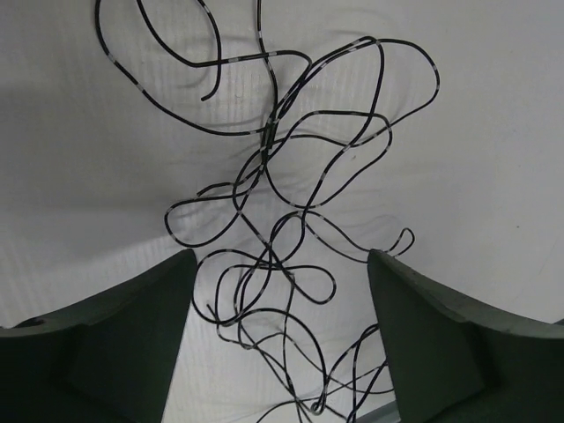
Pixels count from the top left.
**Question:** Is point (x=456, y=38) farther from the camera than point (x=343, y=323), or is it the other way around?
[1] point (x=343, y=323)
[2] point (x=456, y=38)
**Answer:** [1]

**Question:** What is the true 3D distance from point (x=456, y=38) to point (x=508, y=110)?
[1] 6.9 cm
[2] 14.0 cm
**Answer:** [1]

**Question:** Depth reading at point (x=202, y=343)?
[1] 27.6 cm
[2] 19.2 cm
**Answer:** [2]

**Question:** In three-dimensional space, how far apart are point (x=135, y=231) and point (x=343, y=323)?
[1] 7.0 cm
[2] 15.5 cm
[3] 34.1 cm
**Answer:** [2]

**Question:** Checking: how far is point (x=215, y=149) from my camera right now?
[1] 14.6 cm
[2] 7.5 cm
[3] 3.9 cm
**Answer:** [1]

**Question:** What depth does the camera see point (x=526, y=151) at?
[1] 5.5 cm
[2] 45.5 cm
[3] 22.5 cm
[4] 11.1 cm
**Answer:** [3]

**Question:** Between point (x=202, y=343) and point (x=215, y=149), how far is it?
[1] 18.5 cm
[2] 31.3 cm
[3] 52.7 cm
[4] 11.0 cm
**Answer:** [4]

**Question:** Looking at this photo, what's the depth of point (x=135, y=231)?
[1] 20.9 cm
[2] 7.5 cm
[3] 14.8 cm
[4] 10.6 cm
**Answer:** [3]

